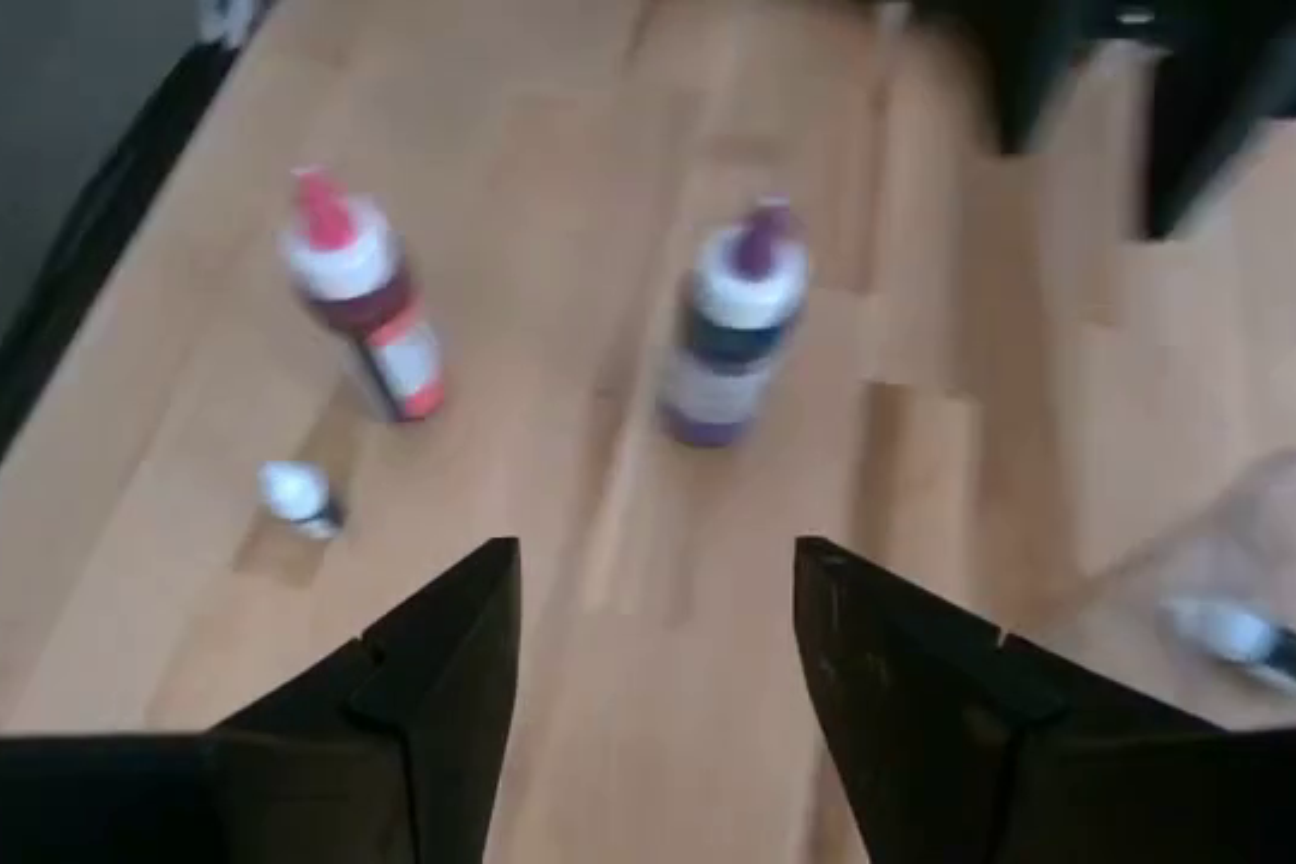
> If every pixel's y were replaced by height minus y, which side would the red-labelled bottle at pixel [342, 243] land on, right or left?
left
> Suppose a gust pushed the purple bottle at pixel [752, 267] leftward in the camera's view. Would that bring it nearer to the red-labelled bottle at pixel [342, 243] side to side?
yes
